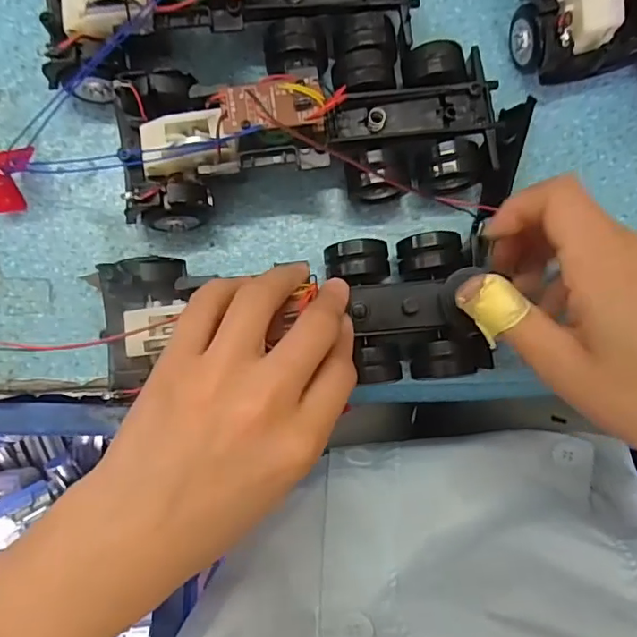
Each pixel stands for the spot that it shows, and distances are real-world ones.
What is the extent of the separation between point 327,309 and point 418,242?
0.071m

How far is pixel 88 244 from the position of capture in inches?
11.34

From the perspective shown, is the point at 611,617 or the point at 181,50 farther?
the point at 181,50

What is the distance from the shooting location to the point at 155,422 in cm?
19.2

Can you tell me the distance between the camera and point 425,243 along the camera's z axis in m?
0.265

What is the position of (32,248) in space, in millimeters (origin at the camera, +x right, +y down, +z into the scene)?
(-155, -38, 287)

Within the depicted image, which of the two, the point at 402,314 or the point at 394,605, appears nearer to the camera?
the point at 402,314

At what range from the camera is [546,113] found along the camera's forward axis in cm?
29.8

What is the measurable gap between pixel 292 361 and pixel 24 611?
0.431 feet

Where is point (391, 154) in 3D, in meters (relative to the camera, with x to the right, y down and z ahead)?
(0.037, -0.084, 0.269)

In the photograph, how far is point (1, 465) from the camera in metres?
0.463

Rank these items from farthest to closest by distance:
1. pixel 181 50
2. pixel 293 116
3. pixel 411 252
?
pixel 181 50
pixel 411 252
pixel 293 116

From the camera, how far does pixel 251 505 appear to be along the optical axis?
0.192m

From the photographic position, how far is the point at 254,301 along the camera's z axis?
202 millimetres

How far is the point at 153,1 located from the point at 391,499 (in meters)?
0.308

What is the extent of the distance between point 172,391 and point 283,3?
214 mm

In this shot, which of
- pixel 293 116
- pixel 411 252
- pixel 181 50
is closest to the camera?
pixel 293 116

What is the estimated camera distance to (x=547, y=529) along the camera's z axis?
298 mm

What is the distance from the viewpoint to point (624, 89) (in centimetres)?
30.1

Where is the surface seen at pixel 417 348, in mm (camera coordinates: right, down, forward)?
(50, 15, 267)

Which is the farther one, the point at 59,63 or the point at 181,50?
the point at 181,50

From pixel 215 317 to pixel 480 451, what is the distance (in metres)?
0.235

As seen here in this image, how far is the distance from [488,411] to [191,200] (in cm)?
25.8
